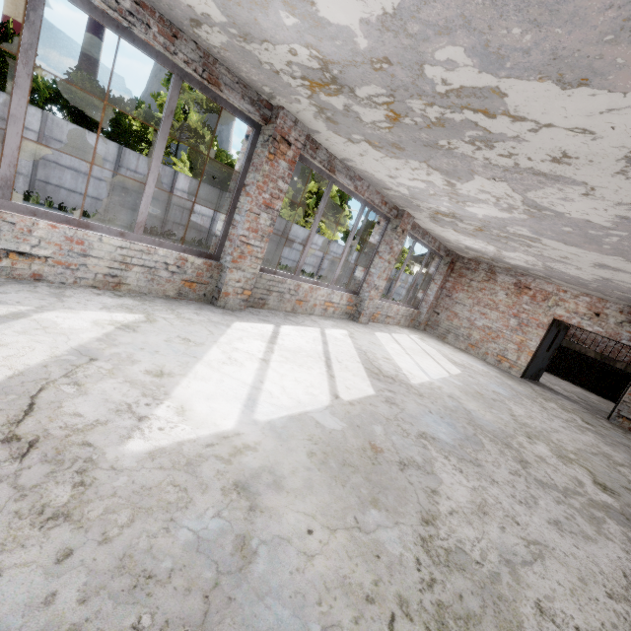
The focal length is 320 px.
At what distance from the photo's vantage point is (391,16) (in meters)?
2.23

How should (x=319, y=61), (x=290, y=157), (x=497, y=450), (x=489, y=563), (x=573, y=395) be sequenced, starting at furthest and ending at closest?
(x=573, y=395), (x=290, y=157), (x=497, y=450), (x=319, y=61), (x=489, y=563)

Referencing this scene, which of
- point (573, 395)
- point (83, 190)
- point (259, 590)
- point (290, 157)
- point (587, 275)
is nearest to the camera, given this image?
point (259, 590)

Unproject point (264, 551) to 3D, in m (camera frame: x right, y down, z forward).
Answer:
(-0.26, 1.22, 1.63)

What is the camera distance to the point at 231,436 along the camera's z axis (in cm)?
237

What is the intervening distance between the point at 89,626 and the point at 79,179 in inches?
741

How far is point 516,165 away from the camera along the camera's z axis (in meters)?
3.62

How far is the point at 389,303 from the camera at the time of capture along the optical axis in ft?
33.9

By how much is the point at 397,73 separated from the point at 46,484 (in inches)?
152

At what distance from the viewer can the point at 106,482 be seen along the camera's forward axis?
166 centimetres

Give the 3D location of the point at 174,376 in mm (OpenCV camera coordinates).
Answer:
(-1273, 546, 2840)

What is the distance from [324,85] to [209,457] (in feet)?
12.8

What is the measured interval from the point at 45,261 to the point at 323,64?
146 inches

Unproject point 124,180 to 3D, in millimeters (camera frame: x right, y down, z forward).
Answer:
(-9836, -6938, 16266)

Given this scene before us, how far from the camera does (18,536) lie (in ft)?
4.25

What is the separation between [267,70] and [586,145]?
339 centimetres

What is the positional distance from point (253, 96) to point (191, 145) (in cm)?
1773

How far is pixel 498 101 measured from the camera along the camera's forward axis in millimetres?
2668

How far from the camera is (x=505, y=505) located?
2887 mm

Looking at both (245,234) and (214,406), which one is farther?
(245,234)

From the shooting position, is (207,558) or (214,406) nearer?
(207,558)

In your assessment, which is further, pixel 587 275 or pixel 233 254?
pixel 587 275

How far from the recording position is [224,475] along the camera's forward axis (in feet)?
6.53
